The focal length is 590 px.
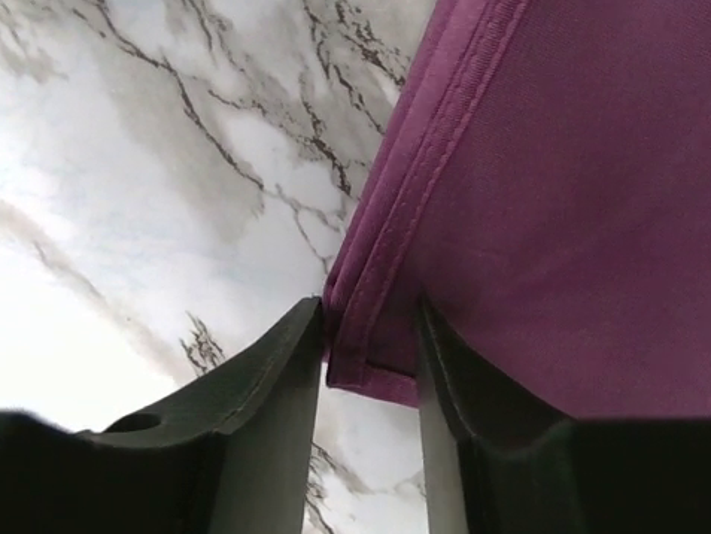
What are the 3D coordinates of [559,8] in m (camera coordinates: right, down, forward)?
(0.042, -0.053, 0.115)

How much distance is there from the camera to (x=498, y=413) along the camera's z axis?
0.077 meters

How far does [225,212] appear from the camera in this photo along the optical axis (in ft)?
0.500

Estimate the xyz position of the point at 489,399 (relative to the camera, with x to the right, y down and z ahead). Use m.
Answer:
(0.019, 0.019, 0.084)

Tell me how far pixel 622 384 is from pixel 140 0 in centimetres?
15.3

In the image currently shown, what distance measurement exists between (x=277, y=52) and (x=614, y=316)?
0.342 ft

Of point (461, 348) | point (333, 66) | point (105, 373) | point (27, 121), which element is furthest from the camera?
point (105, 373)

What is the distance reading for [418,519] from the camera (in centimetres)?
18.7

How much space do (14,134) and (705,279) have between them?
178 millimetres

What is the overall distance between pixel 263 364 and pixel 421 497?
0.342 ft

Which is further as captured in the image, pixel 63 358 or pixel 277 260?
pixel 63 358

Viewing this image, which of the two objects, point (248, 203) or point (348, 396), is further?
point (348, 396)

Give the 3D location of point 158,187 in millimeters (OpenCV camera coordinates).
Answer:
(-51, -21, 153)

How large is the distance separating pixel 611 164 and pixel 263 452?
9.7 centimetres

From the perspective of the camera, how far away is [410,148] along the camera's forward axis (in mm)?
128

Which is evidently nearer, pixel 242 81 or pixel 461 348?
pixel 461 348

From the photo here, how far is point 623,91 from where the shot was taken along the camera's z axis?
0.394 ft

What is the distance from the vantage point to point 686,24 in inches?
4.44

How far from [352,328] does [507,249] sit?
0.141ft

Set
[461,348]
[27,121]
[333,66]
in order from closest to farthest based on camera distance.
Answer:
[461,348], [333,66], [27,121]

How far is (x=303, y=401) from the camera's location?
0.368 feet

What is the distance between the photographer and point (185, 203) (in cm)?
15.3

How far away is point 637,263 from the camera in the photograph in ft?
0.449
